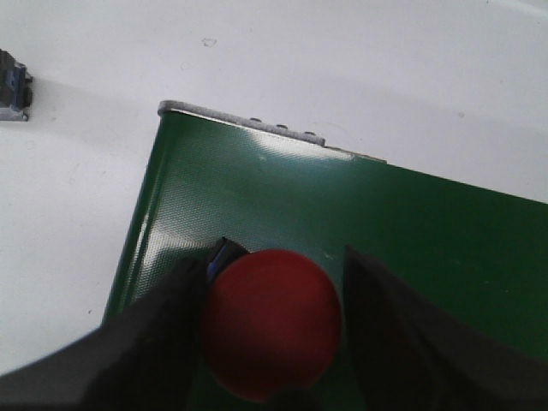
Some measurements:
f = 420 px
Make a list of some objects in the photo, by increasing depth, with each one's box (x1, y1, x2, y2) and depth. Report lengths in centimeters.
1. black plastic part: [343, 248, 548, 411], 8.1 cm
2. green tray: [105, 102, 548, 411], 20.5 cm
3. black plastic part: [0, 50, 33, 111], 23.4 cm

